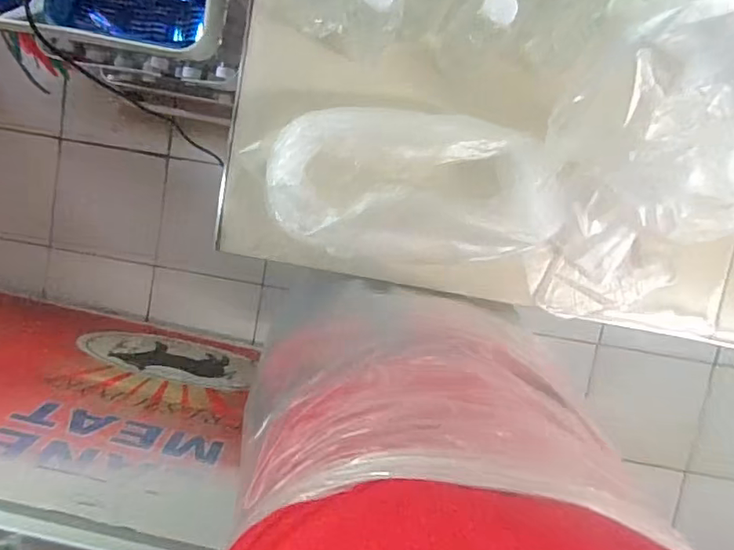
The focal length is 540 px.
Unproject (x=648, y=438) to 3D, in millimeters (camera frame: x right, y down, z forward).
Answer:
(797, 461, 1658)

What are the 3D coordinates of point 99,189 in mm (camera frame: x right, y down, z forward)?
(-768, -246, 1456)

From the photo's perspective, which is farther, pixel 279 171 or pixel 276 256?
pixel 276 256

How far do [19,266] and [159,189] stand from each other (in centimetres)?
48.8

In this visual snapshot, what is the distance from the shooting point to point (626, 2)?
1.456 ft

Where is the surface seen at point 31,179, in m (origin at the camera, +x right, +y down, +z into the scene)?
(-0.975, -0.278, 1.452)

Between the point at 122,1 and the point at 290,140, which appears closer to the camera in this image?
the point at 290,140

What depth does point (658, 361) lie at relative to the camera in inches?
63.36

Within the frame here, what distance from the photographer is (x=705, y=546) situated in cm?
170.4

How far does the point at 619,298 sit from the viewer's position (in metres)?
0.681

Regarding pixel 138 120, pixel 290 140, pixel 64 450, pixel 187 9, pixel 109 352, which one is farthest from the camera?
pixel 138 120

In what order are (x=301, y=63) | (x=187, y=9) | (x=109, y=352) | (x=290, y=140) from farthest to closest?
(x=109, y=352) > (x=187, y=9) > (x=301, y=63) > (x=290, y=140)

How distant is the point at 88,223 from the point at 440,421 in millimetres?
1450

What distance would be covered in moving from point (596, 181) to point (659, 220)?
7.0 cm

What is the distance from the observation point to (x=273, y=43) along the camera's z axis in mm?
600

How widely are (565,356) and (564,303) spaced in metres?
0.908

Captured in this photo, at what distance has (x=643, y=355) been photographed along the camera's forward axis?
1.617 meters

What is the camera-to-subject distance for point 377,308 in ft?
2.155

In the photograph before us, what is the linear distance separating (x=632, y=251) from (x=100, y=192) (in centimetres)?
135.2

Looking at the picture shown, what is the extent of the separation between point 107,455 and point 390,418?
62.7 centimetres

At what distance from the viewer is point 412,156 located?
1.798ft

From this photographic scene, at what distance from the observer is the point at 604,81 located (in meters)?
0.485

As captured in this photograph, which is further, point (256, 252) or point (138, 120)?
point (138, 120)
